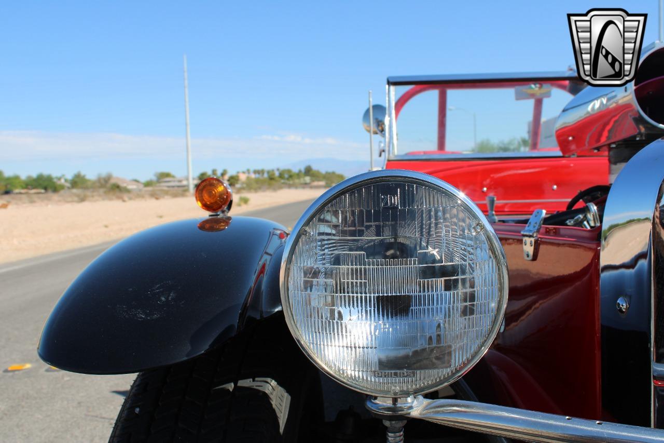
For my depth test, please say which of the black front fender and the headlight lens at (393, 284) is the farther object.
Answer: black front fender
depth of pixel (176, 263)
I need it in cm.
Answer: 91.8
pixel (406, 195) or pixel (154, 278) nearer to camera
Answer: pixel (406, 195)
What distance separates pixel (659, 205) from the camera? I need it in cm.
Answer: 75.1
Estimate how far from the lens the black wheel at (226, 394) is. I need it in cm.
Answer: 84.7
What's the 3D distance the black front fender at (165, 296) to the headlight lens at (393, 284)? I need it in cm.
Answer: 28.5
